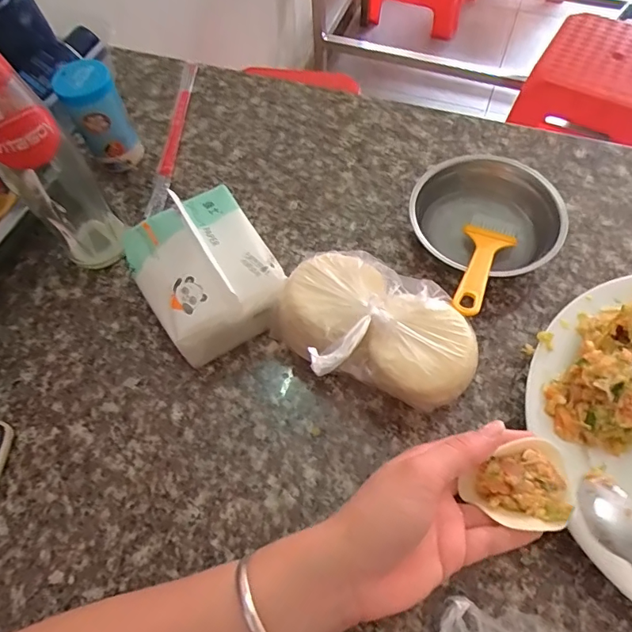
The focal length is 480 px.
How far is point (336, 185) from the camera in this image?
45.6 centimetres

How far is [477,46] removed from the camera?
178.5 cm

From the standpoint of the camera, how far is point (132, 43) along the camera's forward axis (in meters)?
0.657

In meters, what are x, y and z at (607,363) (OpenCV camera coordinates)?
(0.184, 0.030, 0.302)

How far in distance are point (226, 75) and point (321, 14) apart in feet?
3.338

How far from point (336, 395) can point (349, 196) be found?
195 millimetres

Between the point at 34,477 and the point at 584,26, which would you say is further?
the point at 584,26

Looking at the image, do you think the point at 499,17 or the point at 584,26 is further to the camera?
the point at 499,17

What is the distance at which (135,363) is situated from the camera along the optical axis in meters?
0.377

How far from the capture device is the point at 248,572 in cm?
24.2

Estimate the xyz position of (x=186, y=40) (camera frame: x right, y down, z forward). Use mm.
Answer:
(-230, -488, 849)

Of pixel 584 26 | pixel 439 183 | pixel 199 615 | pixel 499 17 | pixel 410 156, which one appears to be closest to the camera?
pixel 199 615

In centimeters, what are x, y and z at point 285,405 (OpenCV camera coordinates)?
(-2.3, 6.7, 35.7)

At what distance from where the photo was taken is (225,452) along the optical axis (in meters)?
0.344

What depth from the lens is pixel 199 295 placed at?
0.339 m

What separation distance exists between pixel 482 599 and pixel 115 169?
0.468 meters

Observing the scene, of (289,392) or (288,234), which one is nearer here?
(289,392)

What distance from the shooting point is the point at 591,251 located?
40.9cm

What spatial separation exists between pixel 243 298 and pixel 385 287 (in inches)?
3.92

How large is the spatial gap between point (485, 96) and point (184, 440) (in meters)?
1.622

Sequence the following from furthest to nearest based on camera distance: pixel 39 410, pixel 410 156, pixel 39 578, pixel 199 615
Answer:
pixel 410 156, pixel 39 410, pixel 39 578, pixel 199 615

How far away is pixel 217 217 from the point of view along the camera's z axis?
0.375 m

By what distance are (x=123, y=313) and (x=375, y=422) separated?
22.5 centimetres
